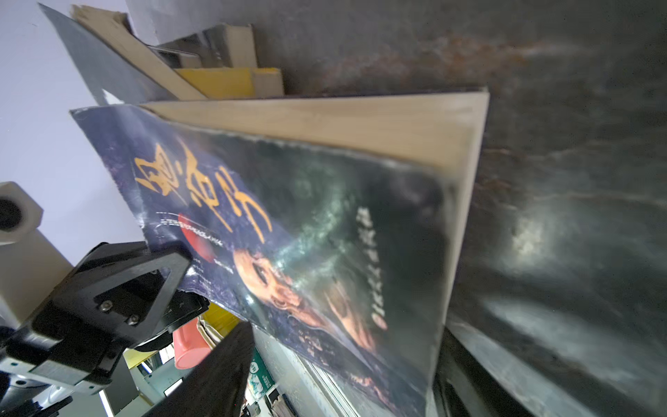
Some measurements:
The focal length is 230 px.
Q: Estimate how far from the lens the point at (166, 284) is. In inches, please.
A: about 6.5 in
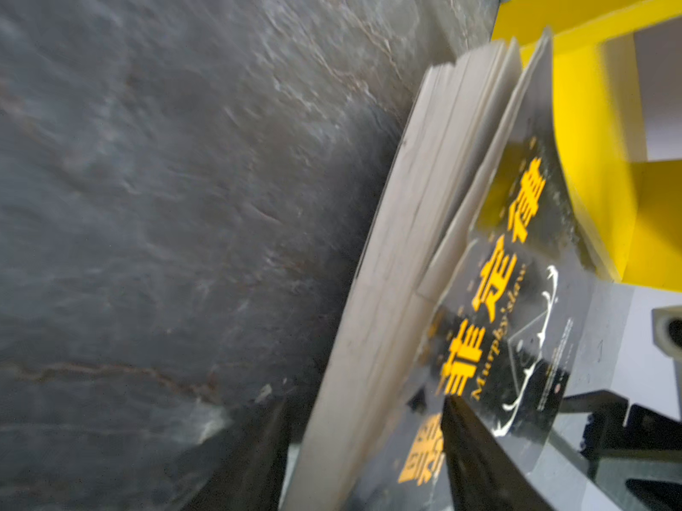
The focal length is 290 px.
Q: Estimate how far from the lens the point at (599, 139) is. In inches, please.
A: about 9.8 in
